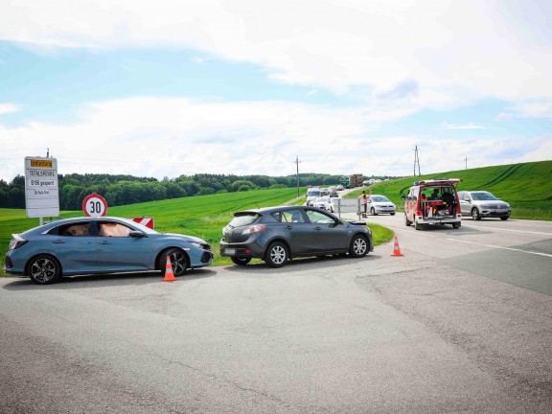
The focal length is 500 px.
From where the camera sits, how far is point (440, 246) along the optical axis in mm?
16464

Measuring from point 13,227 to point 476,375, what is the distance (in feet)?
182

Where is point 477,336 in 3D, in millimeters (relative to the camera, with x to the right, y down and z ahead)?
(2378, 1531, 5905)

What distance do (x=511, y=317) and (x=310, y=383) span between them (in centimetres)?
367

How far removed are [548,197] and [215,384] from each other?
186ft

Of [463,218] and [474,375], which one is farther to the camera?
[463,218]

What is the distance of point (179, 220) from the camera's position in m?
48.2

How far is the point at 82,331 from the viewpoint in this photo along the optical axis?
6.64m

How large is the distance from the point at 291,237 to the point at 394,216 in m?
28.1

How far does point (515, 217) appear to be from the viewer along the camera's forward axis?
31554mm

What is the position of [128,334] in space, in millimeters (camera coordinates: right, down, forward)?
(-1885, 1640, 6384)

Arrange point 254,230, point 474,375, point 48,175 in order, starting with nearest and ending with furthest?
point 474,375, point 254,230, point 48,175

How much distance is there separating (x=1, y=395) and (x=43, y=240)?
766 centimetres

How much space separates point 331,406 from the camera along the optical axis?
4003 mm

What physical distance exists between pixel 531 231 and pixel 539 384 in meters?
18.0

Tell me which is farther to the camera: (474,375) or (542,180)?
(542,180)

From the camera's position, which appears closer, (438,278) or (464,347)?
(464,347)

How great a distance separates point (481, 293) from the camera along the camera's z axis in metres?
8.50

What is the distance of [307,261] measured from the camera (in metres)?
14.5

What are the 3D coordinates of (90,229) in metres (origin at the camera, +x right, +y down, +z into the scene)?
(-4.40, 0.54, 11.83)

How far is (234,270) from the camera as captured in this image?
43.1 ft

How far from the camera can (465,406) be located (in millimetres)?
3969

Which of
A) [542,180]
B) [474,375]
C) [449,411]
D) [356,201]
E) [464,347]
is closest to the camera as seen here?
[449,411]
